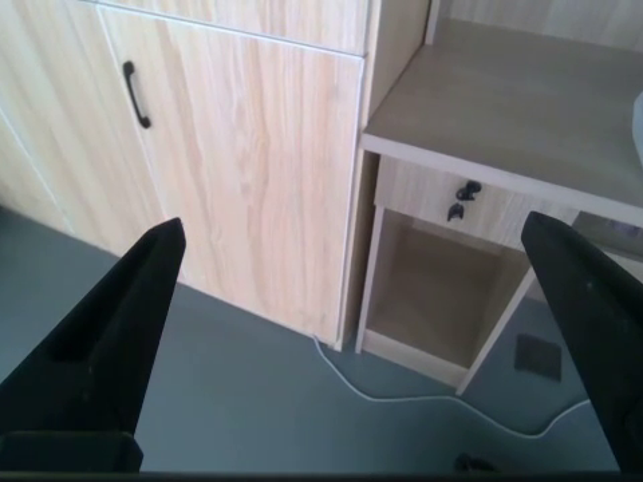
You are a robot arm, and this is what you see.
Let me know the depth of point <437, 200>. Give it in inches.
24.6 inches.

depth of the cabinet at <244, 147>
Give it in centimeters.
67.7 centimeters.

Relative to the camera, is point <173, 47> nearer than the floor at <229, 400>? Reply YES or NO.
YES.

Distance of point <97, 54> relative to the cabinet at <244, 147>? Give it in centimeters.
26.4 centimeters.

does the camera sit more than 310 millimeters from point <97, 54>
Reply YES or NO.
YES.

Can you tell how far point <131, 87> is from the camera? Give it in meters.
0.662 meters.

